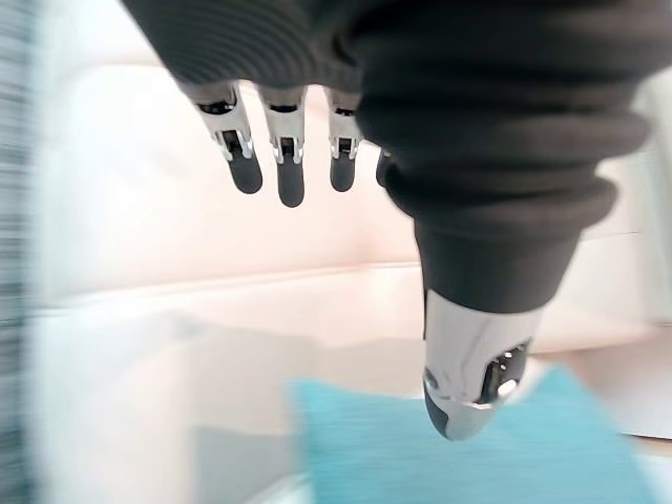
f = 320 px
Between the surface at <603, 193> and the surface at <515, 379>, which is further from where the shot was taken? The surface at <515, 379>
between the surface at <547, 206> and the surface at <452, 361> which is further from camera The surface at <452, 361>
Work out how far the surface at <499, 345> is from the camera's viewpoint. 6.8 cm
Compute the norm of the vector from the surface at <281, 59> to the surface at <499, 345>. 7.6 cm
